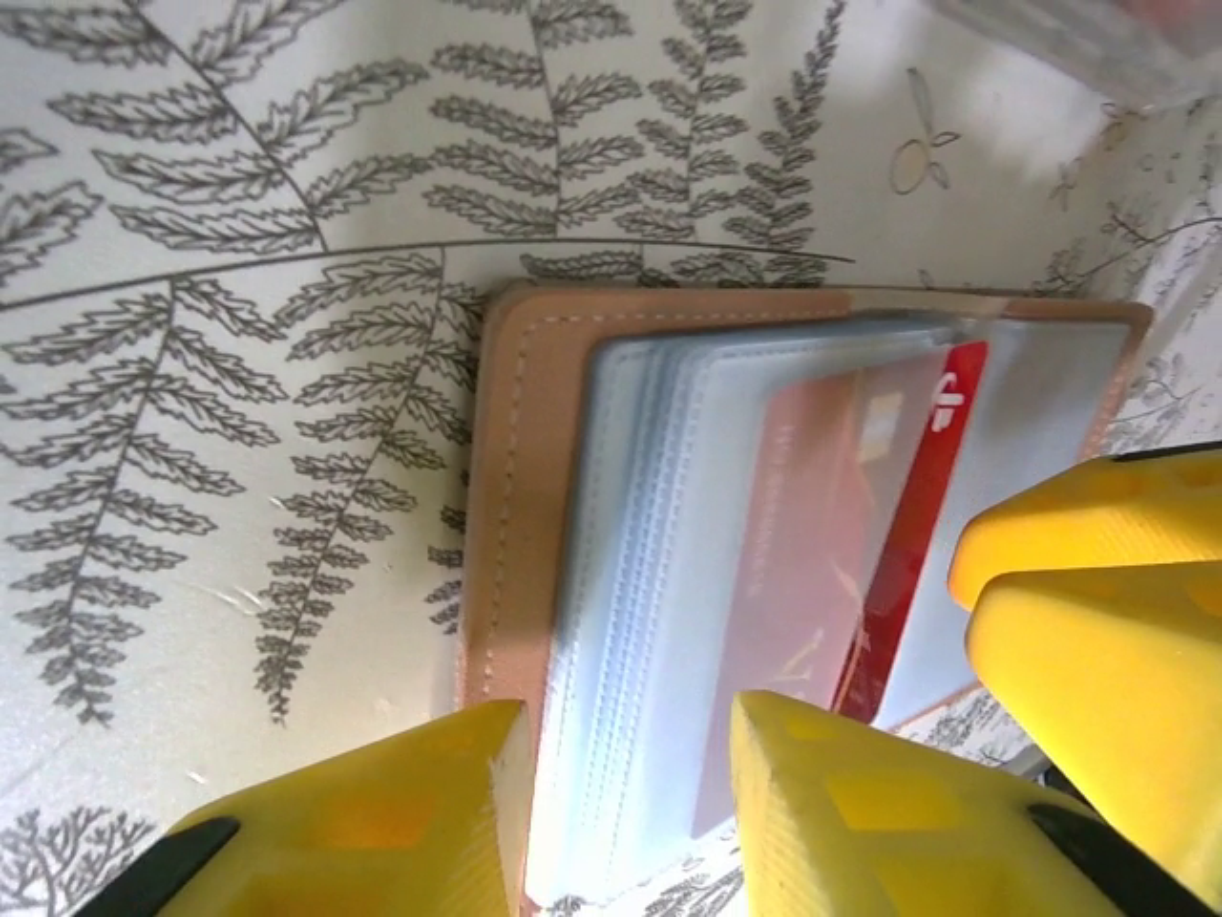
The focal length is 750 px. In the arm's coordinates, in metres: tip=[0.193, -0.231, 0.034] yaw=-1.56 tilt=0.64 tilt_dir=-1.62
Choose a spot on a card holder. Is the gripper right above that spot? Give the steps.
Card holder: pixel (514, 554)
Going straight down, the gripper lands at: (586, 685)
Offset right in the image ≈ -0.007 m
Offset up in the image ≈ 0.022 m
Image right, in the arm's axes = (cos(yaw), sin(yaw)) = (cos(-1.56), sin(-1.56)) = (0.011, -1.000)
Image up, in the arm's axes = (-sin(yaw), cos(yaw)) = (1.000, 0.011)
Move = offset right × image right + offset up × image up = -0.007 × (0.011, -1.000) + 0.022 × (1.000, 0.011) = (0.022, 0.007) m
Target = tip + move = (0.193, -0.231) + (0.022, 0.007) = (0.215, -0.224) m
Distance to move = √(0.022² + 0.007²) = 0.023 m
Lined up (within 0.02 m)? 0.023 ≥ 0.02, so no
